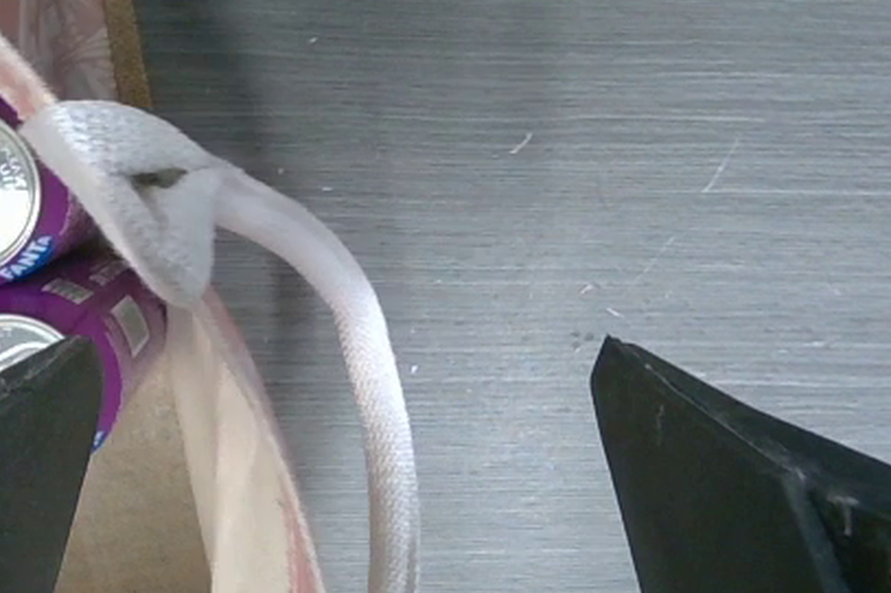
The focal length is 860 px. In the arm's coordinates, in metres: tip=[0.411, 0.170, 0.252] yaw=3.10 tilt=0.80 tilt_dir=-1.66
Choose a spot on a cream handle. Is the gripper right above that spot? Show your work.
Cream handle: at (379, 445)
Spot straight below the gripper: (331, 291)
Error right in the picture ~ 0.016 m
Error up in the picture ~ -0.055 m
Picture right, in the arm's axes = (cos(yaw), sin(yaw)) = (cos(3.10), sin(3.10)) = (-0.999, 0.042)
Picture up, in the arm's axes = (-sin(yaw), cos(yaw)) = (-0.042, -0.999)
Move = error right * picture right + error up * picture up = 0.016 * (-0.999, 0.042) + (-0.055) * (-0.042, -0.999) = (-0.014, 0.056) m
Goal = tip + move = (0.411, 0.170) + (-0.014, 0.056) = (0.397, 0.226) m
Length of the move = sqrt((-0.014)**2 + 0.056**2) = 0.058 m
Lined up (within 0.02 m)? 0.058 >= 0.02, so no
